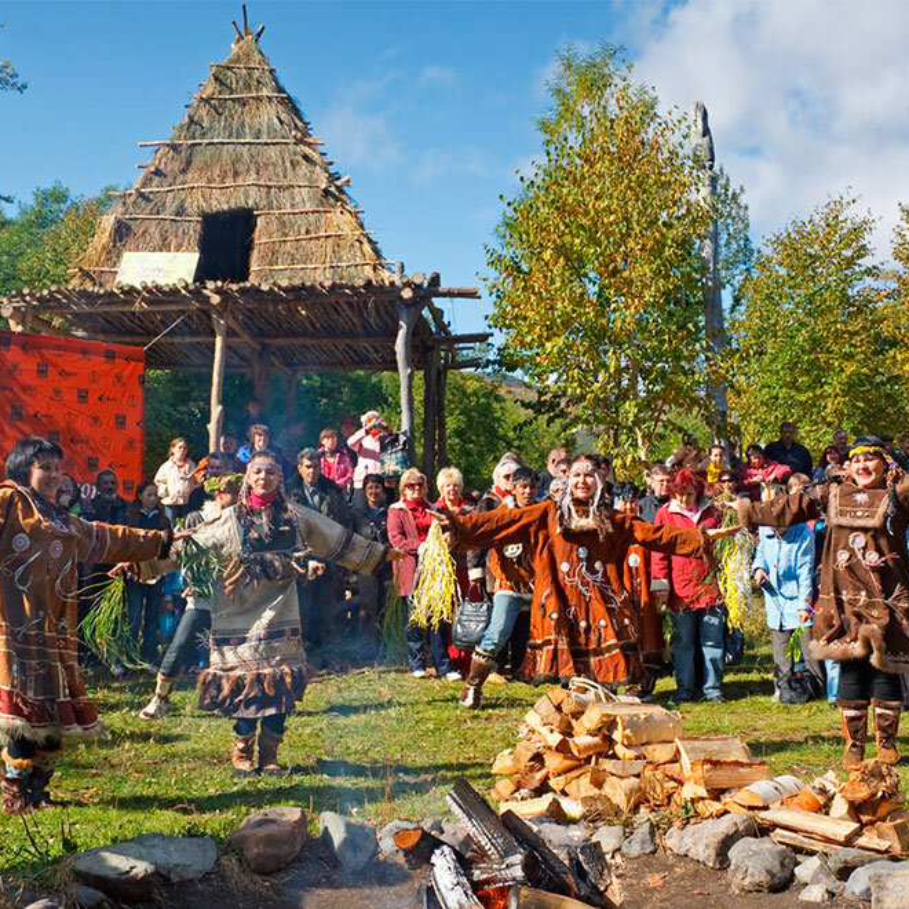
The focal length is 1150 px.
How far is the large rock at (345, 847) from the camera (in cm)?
526.2
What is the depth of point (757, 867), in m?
5.203
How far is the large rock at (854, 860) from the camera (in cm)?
518.0
